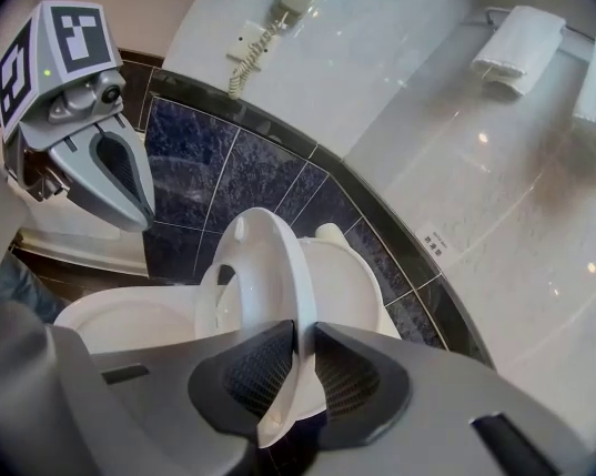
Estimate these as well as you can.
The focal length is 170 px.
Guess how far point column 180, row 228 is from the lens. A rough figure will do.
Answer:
56 cm
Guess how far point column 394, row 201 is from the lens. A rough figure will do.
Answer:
37 cm
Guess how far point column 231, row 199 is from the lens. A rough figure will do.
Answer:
55 cm
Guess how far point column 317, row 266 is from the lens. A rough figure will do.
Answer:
28 cm
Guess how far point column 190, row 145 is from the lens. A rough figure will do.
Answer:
37 cm
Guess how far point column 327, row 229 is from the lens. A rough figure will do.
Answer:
45 cm
